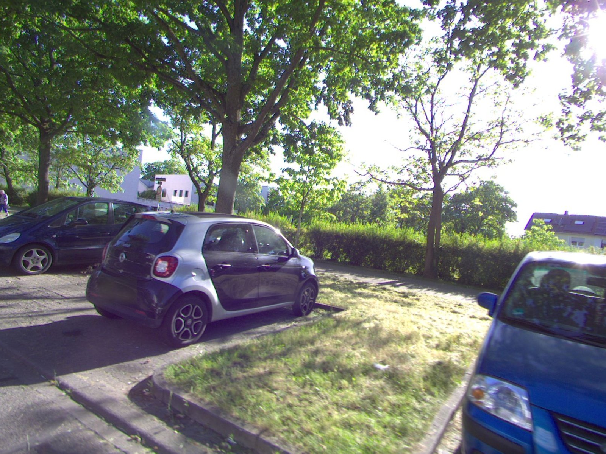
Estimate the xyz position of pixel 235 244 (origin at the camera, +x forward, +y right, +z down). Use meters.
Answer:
(5.15, -0.92, 0.23)

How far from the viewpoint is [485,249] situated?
47.0ft

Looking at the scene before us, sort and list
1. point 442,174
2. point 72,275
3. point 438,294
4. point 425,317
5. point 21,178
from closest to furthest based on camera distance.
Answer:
point 425,317 → point 72,275 → point 438,294 → point 442,174 → point 21,178

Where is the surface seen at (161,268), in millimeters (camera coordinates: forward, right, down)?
(4296, -1596, 450)

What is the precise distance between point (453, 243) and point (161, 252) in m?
13.5

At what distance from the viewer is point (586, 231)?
55207mm

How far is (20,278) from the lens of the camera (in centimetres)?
711

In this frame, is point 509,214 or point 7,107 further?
point 509,214

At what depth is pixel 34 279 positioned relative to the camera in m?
7.14

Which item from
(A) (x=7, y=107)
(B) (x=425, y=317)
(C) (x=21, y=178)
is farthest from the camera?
(C) (x=21, y=178)

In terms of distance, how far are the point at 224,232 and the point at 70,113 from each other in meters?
15.9

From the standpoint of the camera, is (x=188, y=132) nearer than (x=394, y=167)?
No

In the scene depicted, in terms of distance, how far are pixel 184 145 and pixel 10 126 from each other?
10.1 m

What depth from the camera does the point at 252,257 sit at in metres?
5.19

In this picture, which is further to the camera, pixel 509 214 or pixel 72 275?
pixel 509 214

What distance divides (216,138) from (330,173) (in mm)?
8288

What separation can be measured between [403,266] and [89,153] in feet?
80.7

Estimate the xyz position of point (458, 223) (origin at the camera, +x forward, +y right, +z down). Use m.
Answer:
(48.02, 20.33, -0.39)

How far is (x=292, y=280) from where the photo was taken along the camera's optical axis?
609 cm

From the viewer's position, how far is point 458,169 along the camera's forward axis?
55.7ft

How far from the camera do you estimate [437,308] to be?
8197 millimetres

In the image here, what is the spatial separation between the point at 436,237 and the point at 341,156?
16.5ft

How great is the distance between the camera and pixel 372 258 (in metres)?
16.9
